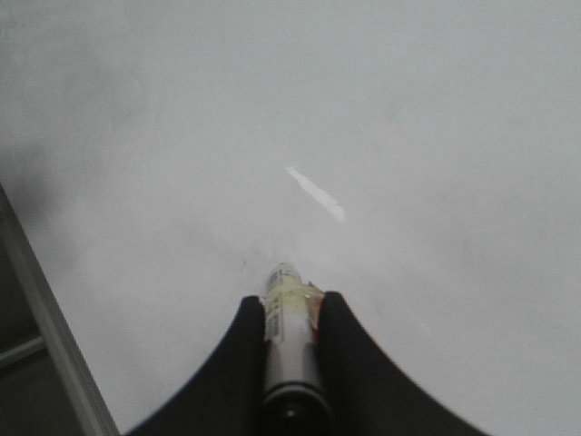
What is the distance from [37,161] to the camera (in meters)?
0.36

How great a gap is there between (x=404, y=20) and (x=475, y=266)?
0.12m

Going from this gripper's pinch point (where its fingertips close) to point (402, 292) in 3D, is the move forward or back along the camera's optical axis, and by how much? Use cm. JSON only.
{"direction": "forward", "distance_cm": 7.1}

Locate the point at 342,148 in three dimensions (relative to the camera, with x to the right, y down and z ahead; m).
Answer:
(0.024, -0.029, 0.218)

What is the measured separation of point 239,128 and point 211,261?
7.7 cm

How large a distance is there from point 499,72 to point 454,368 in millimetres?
121

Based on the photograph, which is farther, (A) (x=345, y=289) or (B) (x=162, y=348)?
(B) (x=162, y=348)

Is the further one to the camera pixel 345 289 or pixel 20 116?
pixel 20 116

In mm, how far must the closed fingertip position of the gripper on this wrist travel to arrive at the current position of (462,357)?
88

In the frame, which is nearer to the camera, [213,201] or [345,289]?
[345,289]

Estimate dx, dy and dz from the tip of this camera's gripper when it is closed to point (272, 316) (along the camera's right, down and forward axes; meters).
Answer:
(-0.006, -0.005, -0.008)

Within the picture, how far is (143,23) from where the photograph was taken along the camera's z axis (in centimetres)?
32.8

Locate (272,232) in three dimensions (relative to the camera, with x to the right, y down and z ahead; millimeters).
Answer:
(-11, 13, 229)

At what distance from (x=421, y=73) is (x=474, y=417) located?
14.5 centimetres

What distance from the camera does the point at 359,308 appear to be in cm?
19.8

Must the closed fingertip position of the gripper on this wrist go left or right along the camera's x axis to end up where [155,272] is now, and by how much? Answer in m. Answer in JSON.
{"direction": "left", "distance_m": 0.082}

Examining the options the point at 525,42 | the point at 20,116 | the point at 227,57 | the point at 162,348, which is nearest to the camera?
the point at 525,42

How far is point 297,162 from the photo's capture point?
0.756 ft

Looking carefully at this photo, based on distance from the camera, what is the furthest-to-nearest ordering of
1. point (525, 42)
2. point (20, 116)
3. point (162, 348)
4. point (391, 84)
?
point (20, 116) > point (162, 348) > point (391, 84) > point (525, 42)

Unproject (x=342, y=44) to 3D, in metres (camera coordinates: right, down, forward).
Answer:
(0.025, -0.085, 0.232)

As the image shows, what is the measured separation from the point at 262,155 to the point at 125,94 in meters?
0.14

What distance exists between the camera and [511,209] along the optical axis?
0.17 m

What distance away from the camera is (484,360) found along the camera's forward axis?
0.551 feet

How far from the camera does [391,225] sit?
0.647 feet

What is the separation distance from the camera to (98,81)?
1.119ft

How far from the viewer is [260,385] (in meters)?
0.09

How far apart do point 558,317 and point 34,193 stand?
1.164 feet
